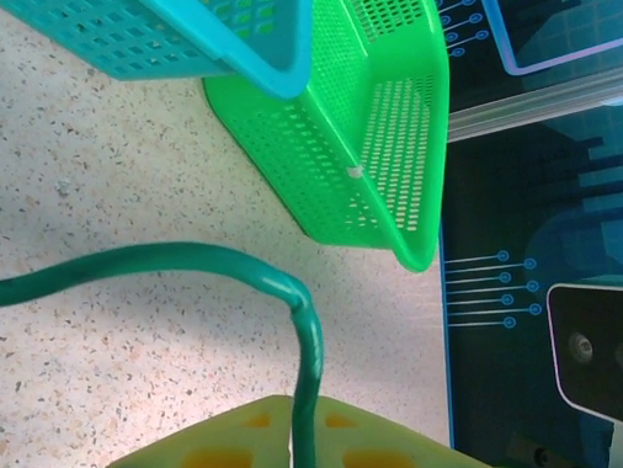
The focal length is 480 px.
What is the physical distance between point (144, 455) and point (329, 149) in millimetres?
261

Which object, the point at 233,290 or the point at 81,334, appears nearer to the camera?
the point at 81,334

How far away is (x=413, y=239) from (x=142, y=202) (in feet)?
0.792

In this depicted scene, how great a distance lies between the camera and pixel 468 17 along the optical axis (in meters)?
0.682

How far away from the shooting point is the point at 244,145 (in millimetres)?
353

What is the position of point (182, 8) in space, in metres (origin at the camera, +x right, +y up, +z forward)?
(-0.046, 0.080, 0.169)

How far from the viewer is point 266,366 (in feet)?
1.157

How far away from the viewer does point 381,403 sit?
51.6cm

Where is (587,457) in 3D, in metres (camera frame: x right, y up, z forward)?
(0.375, -0.304, 0.654)

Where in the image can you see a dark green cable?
(156, 260)

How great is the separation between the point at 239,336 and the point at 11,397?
15.6 cm

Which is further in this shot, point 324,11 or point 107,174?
point 324,11

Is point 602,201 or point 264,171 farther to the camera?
point 602,201

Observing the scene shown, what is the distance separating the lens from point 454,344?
2.601ft

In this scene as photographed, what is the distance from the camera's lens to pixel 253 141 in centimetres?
34.3

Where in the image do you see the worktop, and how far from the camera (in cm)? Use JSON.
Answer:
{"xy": [46, 159], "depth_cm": 22.7}

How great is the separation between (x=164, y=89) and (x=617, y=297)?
0.270 m

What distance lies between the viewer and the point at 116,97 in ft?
0.888

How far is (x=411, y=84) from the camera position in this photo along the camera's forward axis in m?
0.582
